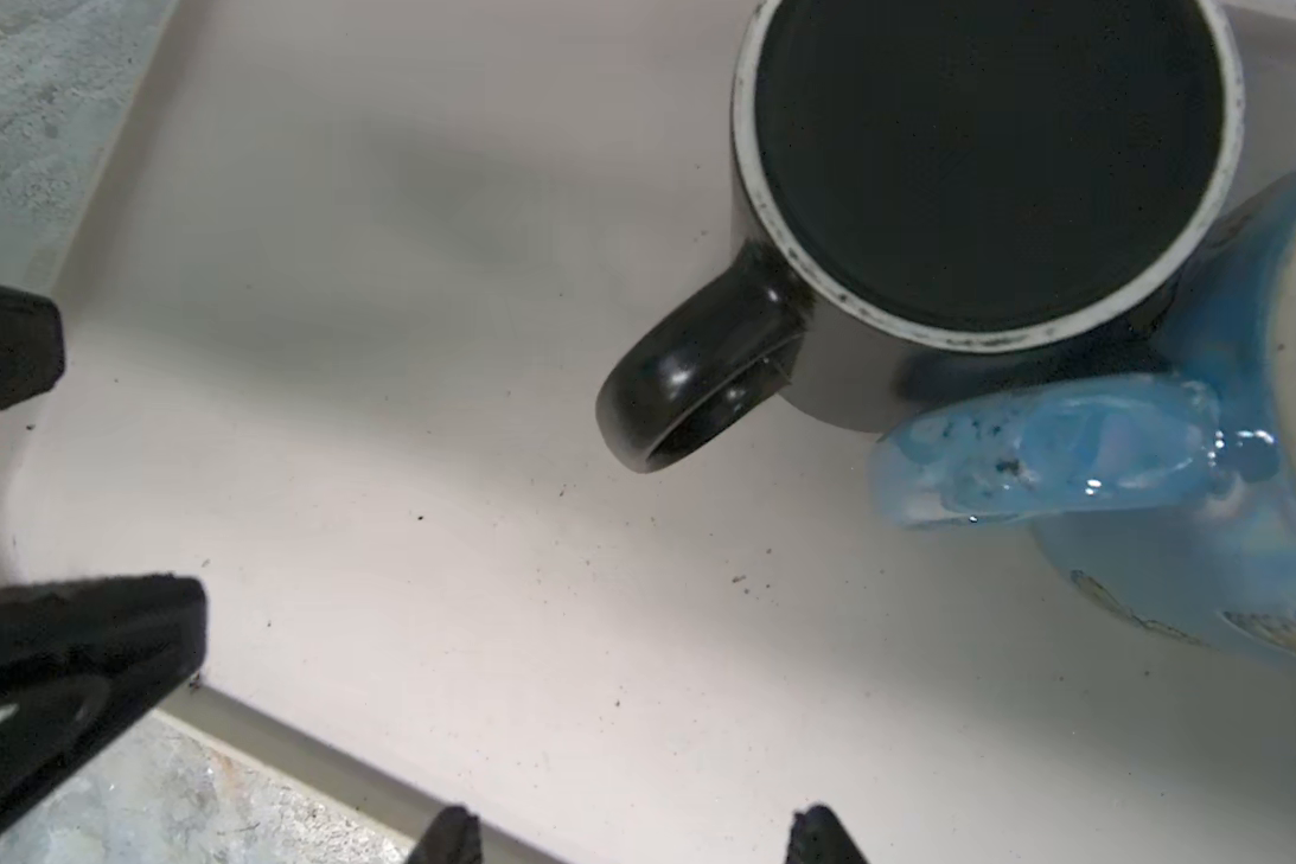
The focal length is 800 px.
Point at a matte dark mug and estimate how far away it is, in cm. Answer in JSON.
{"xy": [989, 87], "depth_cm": 13.6}
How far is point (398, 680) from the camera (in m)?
0.225
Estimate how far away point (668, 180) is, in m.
0.238
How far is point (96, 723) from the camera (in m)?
0.101
